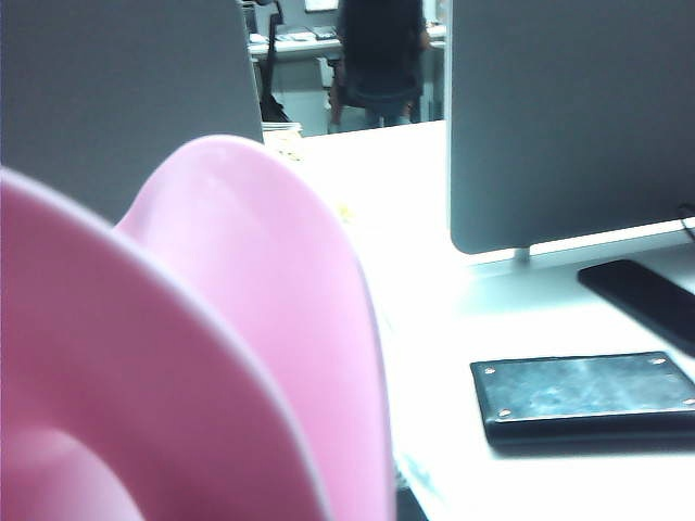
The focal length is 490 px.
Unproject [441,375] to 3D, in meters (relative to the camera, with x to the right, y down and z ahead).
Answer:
(0.082, 0.109, 0.462)

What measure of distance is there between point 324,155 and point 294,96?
2760mm

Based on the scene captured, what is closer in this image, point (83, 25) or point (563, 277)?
point (83, 25)

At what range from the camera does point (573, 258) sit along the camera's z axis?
0.63m

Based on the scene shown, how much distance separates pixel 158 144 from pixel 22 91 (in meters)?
0.12

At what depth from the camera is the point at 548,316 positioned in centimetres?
53.0

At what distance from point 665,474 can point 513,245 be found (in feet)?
1.04

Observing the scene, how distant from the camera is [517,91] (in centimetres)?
53.0

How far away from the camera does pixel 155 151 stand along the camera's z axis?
0.48 metres

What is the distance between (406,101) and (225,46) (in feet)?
9.44

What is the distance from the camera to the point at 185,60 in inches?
17.82

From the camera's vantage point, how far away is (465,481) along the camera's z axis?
1.184ft

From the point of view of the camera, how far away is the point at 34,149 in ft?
1.52

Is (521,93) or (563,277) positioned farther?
(563,277)

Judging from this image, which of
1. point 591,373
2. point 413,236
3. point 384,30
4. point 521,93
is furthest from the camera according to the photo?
point 384,30

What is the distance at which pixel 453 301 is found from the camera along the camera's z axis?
569mm

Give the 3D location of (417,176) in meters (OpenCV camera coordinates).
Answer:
(0.122, -0.158, 0.943)

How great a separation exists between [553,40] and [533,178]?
0.486 feet

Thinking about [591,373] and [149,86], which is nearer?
[591,373]

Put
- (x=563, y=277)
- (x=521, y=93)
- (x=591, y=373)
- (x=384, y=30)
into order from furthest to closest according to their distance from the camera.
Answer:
1. (x=384, y=30)
2. (x=563, y=277)
3. (x=521, y=93)
4. (x=591, y=373)

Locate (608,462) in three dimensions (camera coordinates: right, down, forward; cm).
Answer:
(18.7, 15.0, 36.4)

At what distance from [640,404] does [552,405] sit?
0.06 metres

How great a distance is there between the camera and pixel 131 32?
434 mm
